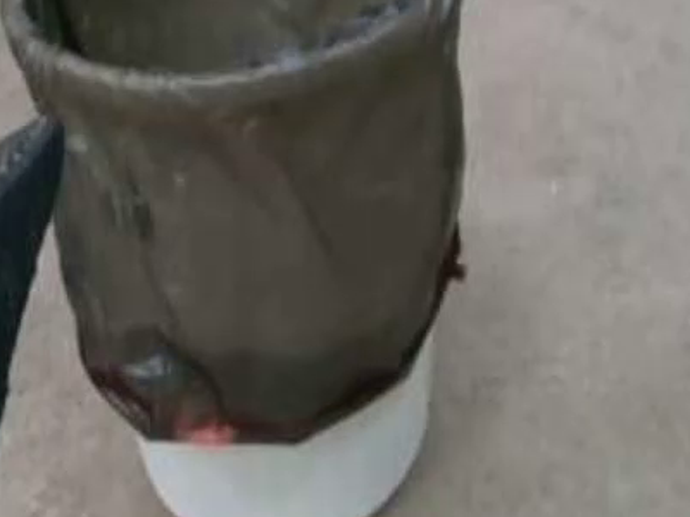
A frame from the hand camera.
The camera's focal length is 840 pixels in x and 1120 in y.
Out of the spot at (209, 343) and the spot at (499, 412), the one further from the camera is the spot at (499, 412).
The Euclidean distance from the trash can @ (256, 176) to the spot at (499, 412) measures 265 millimetres.
Out of the spot at (494, 66) and the trash can @ (256, 176), the one further from the camera is the spot at (494, 66).
